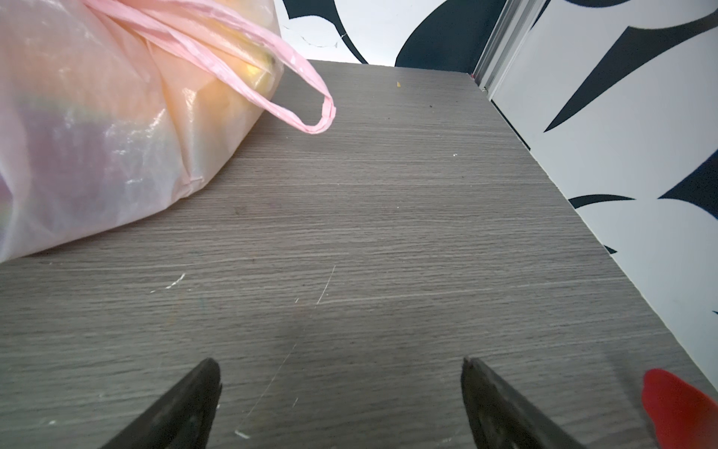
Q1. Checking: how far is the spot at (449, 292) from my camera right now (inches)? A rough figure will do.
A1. 7

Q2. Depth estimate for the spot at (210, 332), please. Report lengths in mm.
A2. 140

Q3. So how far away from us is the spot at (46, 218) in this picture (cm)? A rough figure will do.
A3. 12

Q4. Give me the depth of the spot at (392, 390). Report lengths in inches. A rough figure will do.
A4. 5

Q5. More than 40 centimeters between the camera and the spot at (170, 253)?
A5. no

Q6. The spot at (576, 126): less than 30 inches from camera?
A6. yes

